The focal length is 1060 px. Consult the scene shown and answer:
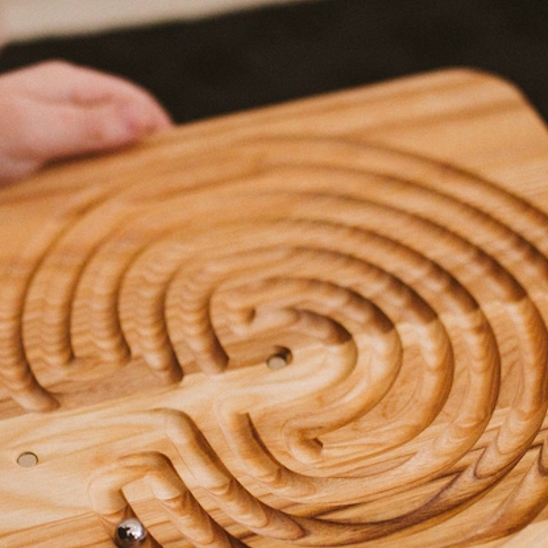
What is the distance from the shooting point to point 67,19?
1112mm

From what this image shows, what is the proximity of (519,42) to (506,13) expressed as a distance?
0.14 ft

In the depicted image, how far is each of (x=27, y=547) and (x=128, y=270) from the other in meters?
0.15

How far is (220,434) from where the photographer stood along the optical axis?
430 millimetres

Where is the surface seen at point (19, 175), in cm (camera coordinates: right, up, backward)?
(-13, 5, -55)

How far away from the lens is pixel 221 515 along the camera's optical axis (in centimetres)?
40

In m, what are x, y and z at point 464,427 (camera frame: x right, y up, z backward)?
(0.08, -0.06, -0.43)

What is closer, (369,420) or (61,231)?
(369,420)

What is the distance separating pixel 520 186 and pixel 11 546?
0.30m

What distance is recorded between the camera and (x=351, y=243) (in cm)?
51

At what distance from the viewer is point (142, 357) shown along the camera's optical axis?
0.46 m

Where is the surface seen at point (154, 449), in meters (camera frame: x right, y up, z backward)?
(-0.05, -0.07, -0.42)

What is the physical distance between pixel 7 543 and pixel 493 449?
0.19 meters

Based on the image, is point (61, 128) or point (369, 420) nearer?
point (369, 420)

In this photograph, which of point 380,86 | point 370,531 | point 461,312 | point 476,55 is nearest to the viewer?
point 370,531

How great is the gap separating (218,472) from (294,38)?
51 cm

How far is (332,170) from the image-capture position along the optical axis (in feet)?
1.79

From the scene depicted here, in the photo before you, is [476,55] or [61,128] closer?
[61,128]

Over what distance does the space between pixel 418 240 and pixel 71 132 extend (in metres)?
0.19

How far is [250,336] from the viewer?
1.55ft

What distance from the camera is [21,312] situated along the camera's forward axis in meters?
0.48

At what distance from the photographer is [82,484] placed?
41cm

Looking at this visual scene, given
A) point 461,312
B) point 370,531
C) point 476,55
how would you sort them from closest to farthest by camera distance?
point 370,531 < point 461,312 < point 476,55
